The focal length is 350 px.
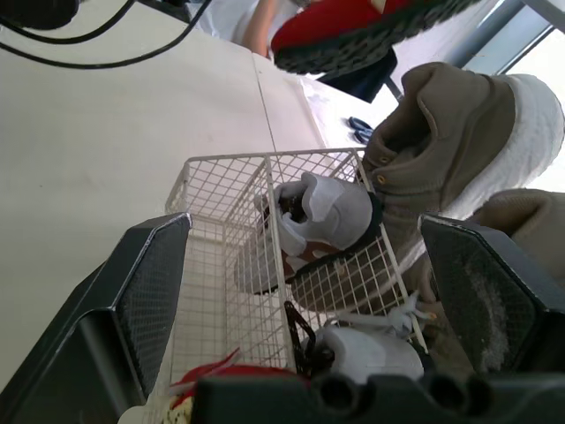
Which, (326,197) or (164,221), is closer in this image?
(164,221)

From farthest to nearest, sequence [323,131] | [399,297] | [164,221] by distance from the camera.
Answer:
1. [323,131]
2. [399,297]
3. [164,221]

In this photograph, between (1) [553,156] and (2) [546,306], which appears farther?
(1) [553,156]

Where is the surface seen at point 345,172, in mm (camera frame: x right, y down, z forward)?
(59, -37, 332)

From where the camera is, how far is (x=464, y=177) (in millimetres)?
245

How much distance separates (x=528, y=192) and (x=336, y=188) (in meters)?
0.113

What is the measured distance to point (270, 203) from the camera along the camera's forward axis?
0.280 m

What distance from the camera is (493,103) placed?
0.231 m

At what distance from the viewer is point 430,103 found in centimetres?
23.1

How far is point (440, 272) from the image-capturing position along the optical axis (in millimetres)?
91

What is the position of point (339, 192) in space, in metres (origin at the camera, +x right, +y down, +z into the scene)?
(0.039, -0.014, 0.245)

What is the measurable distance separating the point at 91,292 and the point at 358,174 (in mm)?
279

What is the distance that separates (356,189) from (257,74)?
19.71 inches

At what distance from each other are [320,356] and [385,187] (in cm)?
14.7

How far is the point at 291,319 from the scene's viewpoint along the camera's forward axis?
21.6cm

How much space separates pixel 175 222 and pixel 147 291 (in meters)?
0.025

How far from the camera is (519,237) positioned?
6.52 inches

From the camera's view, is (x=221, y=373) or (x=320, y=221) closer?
(x=221, y=373)

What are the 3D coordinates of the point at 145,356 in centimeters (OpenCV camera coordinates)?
(-2.8, 2.9, 6.8)

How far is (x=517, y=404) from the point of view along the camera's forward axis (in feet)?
0.145

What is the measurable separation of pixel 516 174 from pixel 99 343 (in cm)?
27.5

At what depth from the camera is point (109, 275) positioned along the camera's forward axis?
0.064 meters

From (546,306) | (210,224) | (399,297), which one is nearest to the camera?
(546,306)
